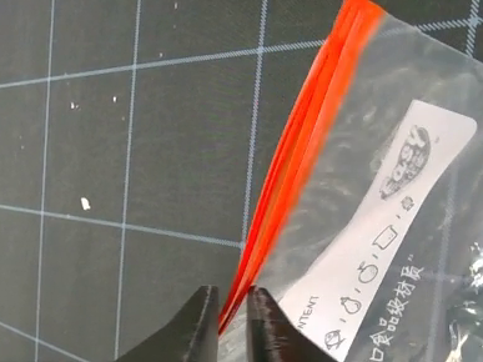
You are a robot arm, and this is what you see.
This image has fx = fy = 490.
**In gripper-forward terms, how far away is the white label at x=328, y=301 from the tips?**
Close to 4.8cm.

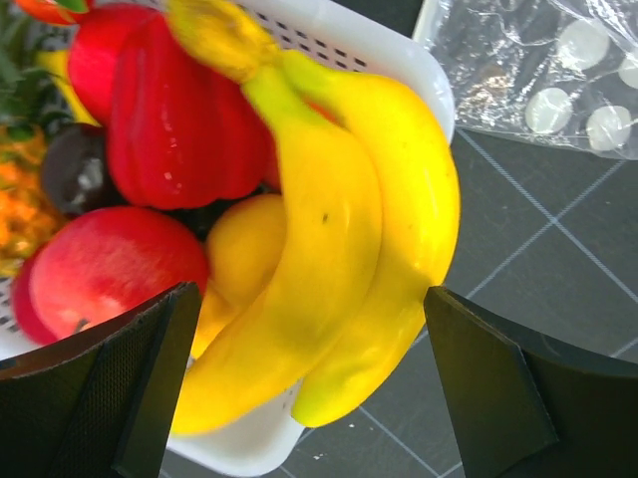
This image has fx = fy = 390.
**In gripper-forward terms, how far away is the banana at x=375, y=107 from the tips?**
Close to 4.9cm.

